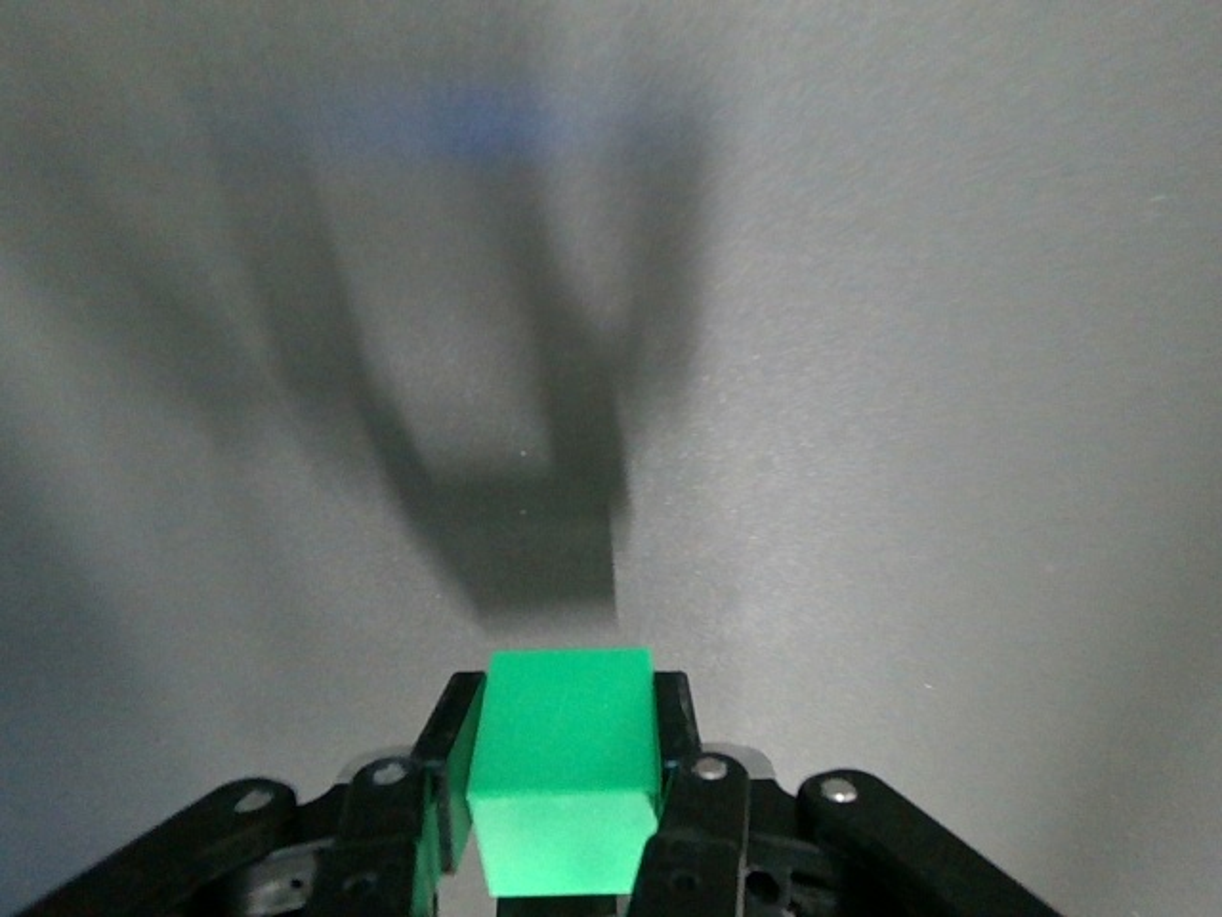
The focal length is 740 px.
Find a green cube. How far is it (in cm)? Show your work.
Location: (562, 793)
Opposite edges: (469, 775), (656, 770)
Apparent size = sqrt((656 - 469)^2 + (775 - 770)^2) = 187 px
Real size ≈ 3.2 cm
Depth = focal length * real size / apparent size = 740 * 3.2 / 187 = 12.7 cm
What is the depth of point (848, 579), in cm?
19.1
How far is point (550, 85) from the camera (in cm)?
12.8
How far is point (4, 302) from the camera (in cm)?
14.3
